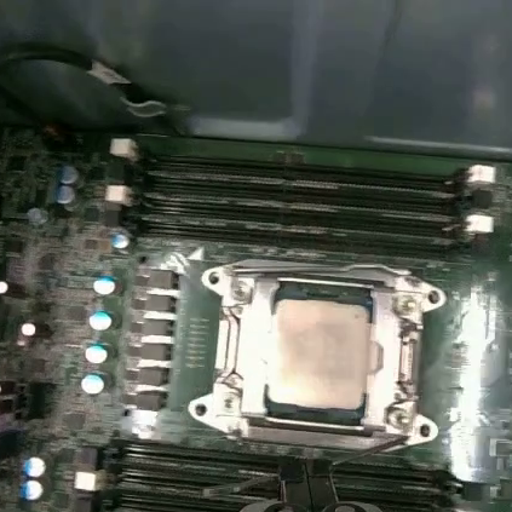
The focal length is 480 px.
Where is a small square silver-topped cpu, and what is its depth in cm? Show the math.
Position in the image: (318, 366)
Edge pixels: (317, 408), (321, 300)
Span in the image = √((321 - 317)² + (408 - 300)²) = 108 px
Physical span ≈ 4.4 cm
Distance from the camera = focal length × physical span / span in the image = 480 × 4.4 / 108 = 19.6 cm
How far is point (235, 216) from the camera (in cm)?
20.8
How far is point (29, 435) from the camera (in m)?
0.203
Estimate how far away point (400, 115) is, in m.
0.184
